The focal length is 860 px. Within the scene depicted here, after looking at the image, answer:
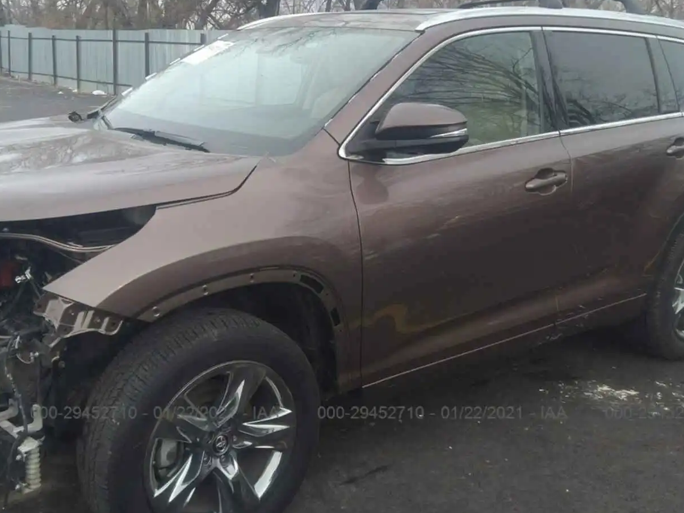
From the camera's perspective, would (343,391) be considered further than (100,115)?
No

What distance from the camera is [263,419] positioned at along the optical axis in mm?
3056

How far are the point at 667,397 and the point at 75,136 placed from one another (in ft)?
10.5

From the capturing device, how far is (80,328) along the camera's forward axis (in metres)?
2.56

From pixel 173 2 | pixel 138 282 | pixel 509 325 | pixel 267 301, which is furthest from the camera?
pixel 173 2

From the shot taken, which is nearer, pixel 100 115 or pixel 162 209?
pixel 162 209

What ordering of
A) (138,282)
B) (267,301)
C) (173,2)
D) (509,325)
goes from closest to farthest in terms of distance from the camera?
(138,282) < (267,301) < (509,325) < (173,2)

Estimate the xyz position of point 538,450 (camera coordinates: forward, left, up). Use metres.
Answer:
(3.92, -0.87, -0.86)

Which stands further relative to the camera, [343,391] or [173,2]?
[173,2]

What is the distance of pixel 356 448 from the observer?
3858mm

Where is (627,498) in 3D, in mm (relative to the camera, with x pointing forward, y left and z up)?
(3578, -1148, -972)

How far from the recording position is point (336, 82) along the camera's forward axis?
11.4 feet

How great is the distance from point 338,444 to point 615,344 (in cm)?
210

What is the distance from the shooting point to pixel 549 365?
16.1 feet

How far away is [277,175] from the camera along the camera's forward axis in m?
3.02

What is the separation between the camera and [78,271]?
260 cm

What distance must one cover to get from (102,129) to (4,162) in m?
0.86

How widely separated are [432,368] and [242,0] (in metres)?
25.4

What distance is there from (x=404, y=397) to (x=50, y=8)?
29957 mm

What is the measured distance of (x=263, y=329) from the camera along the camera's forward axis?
293cm

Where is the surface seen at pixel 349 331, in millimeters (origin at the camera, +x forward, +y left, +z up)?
(3231, -28, -277)

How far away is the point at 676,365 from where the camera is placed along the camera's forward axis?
494 centimetres

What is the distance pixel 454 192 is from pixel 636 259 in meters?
1.41
